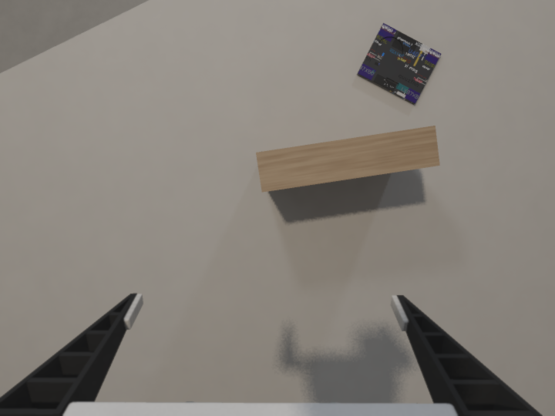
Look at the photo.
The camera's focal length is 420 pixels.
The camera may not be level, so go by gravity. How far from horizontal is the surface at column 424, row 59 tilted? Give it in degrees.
0
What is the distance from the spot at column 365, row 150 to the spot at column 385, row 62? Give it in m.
0.209
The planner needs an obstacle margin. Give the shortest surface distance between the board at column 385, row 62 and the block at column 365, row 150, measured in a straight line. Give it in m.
0.055
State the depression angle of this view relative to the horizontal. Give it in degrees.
85
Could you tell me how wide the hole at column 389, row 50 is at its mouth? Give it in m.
0.037
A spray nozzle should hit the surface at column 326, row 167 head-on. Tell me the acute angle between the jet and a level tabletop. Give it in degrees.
90
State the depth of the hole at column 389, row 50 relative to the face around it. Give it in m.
0.003
